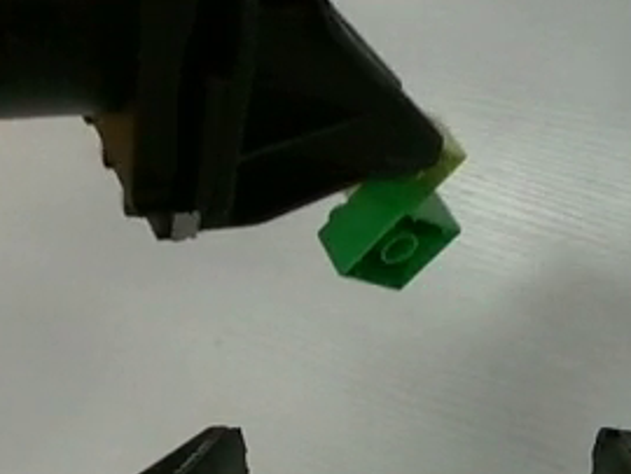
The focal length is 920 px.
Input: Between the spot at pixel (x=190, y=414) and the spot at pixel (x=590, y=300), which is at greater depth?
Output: spot at pixel (x=190, y=414)
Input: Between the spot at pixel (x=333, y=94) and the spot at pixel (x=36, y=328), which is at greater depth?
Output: spot at pixel (x=36, y=328)
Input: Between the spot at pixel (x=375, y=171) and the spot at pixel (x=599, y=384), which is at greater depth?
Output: spot at pixel (x=599, y=384)
